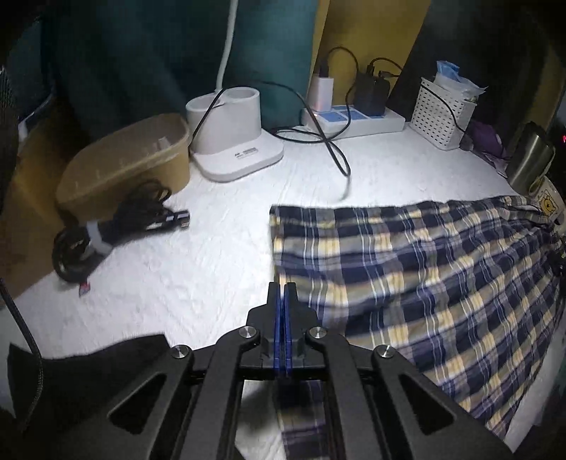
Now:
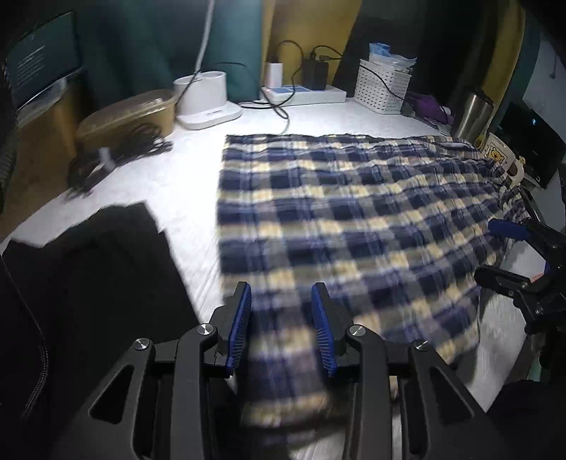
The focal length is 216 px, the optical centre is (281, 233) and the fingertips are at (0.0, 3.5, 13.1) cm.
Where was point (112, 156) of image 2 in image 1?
[105, 237]
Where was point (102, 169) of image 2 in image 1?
[94, 253]
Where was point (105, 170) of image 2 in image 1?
[99, 254]
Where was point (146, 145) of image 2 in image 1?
[152, 214]
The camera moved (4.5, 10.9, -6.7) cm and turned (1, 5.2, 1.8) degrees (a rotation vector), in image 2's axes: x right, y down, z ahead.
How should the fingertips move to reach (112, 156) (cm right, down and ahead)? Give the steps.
Same point in image 1: (105, 237)
Lens distortion: too large to triangulate
Depth: about 20.1 cm
Right of the camera: about -21.7 cm
Down from the camera: about -9.9 cm
From the fingertips = (right, down, depth) - fingertips = (-21.7, -9.9, 20.1) - (0.0, 3.5, 13.1) = (-21.7, -13.4, 7.0) cm
Would the fingertips close on that exact spot? no
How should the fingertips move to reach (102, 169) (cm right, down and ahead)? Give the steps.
Same point in image 1: (94, 253)
Lens distortion: too large to triangulate
Depth: about 19.7 cm
Right of the camera: about -23.2 cm
Down from the camera: about -8.3 cm
From the fingertips = (right, down, depth) - fingertips = (-23.2, -8.3, 19.7) - (0.0, 3.5, 13.1) = (-23.2, -11.8, 6.6) cm
Would the fingertips close on that exact spot? no
